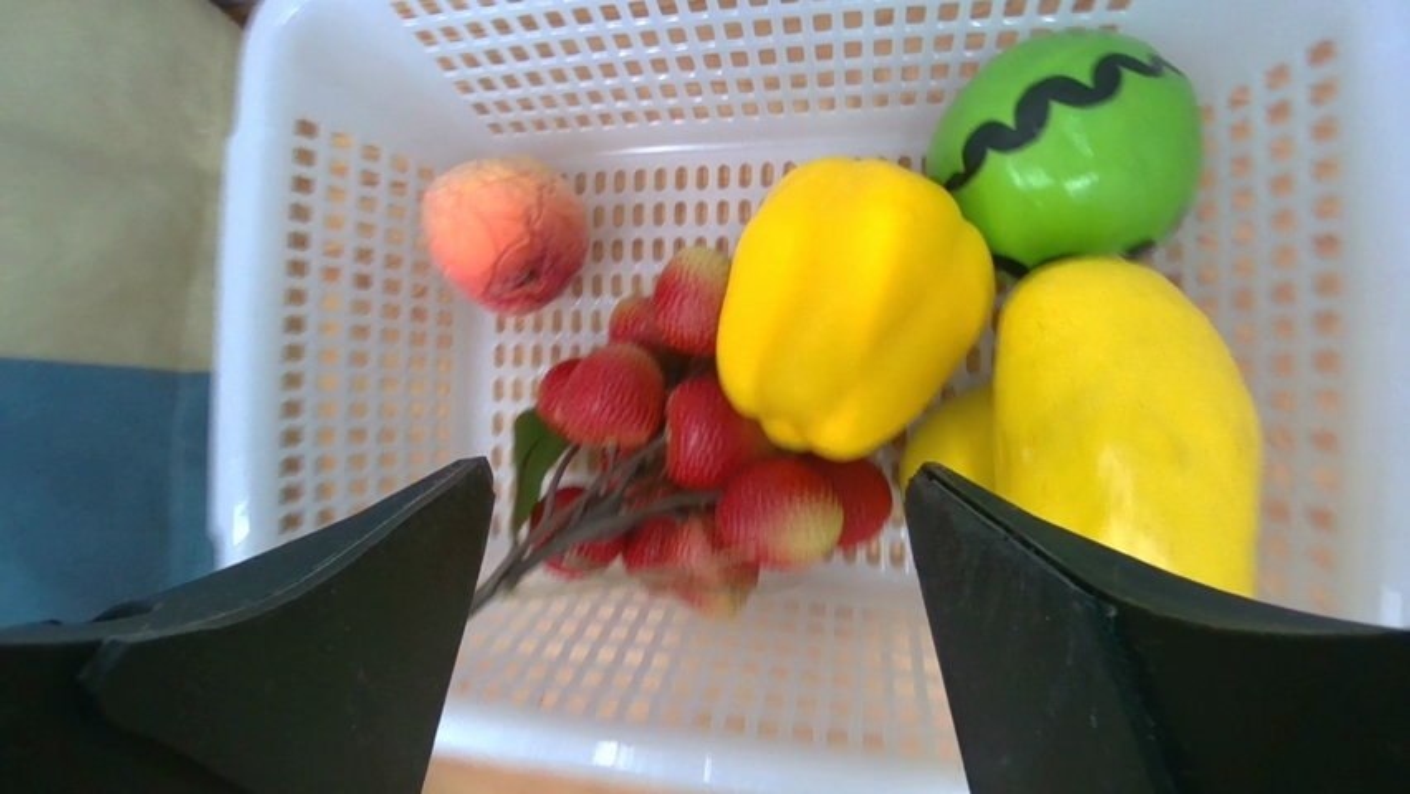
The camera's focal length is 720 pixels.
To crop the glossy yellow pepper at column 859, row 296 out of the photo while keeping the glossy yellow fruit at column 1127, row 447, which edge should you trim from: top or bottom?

top

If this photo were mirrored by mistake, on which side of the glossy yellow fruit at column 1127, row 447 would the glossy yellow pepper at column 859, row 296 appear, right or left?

right

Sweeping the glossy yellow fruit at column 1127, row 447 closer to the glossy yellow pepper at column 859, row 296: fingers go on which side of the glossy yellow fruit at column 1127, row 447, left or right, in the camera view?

right

